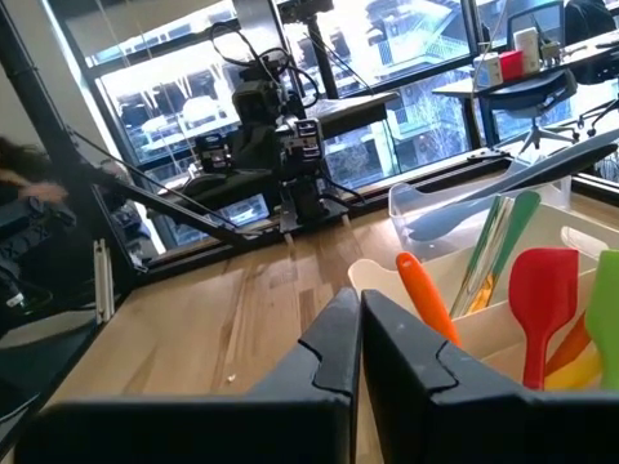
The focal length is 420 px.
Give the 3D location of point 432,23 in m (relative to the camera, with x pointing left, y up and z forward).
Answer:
(-1.039, 1.756, 3.465)

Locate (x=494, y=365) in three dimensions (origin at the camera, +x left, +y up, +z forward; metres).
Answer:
(-0.116, -0.083, 0.256)

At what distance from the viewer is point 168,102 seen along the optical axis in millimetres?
3599

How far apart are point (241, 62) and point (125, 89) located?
11.117ft

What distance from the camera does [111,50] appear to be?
11.428 feet

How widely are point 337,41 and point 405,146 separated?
1.04 metres

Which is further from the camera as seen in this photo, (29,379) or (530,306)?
(29,379)

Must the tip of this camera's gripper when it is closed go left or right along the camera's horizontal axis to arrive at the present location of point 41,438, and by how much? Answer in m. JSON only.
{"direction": "left", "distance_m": 0.037}

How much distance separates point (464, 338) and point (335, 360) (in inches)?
8.74

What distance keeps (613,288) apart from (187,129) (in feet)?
12.35

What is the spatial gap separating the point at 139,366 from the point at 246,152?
308mm

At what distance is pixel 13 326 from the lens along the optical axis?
792mm

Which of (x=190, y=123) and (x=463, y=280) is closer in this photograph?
(x=463, y=280)

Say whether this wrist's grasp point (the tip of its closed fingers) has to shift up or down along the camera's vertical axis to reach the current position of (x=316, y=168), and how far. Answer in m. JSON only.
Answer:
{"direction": "up", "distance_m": 0.132}

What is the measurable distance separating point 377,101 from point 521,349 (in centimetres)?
107.3

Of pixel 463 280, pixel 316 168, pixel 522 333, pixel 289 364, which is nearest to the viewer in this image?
pixel 289 364

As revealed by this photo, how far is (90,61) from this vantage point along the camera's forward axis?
348.2 cm

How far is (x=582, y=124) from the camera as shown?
11.175 ft

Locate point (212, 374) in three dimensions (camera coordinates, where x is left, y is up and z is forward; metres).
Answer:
(0.101, -0.149, 0.440)

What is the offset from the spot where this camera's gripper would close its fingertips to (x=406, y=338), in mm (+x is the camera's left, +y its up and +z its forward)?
(-3, -1, -34)

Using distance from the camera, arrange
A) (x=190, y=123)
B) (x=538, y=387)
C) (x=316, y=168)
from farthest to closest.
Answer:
1. (x=190, y=123)
2. (x=316, y=168)
3. (x=538, y=387)

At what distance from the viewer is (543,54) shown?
2.22 metres

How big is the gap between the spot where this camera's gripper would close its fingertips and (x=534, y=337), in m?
0.18

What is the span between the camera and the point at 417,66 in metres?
3.52

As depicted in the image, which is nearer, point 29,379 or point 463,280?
point 463,280

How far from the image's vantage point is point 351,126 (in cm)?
122.3

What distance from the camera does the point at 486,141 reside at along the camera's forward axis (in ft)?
9.20
